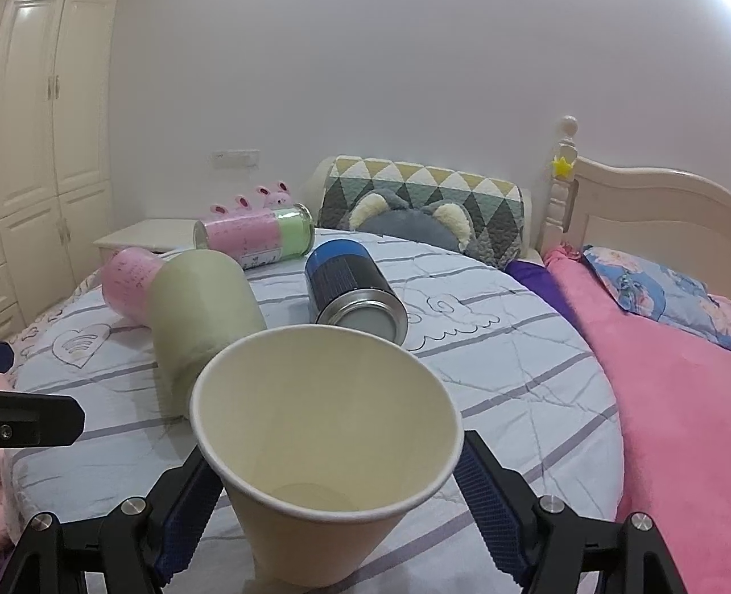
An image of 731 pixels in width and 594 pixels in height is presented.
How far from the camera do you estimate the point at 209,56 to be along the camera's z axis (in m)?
1.183

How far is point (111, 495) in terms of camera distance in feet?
0.391

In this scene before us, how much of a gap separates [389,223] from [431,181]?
253 millimetres

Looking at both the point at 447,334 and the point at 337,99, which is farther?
the point at 337,99

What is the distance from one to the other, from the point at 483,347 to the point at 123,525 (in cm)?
27.4

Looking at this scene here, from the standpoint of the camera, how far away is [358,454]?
0.119 m

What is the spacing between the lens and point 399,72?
3.545 ft

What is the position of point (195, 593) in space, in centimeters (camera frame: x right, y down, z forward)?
(-6.6, 11.6, 8.9)

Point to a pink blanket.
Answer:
[688, 410]

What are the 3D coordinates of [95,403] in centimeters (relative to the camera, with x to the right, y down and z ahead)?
(-17.6, 6.4, 17.2)

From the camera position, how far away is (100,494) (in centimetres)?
11.7

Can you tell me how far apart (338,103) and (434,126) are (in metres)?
0.364

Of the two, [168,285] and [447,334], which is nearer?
[168,285]

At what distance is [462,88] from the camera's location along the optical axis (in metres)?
1.049

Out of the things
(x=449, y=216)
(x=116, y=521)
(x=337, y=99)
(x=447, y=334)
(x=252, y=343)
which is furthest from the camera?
(x=337, y=99)

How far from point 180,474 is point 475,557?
0.127 m

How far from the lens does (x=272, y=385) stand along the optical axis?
0.365ft

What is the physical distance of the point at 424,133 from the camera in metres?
1.162
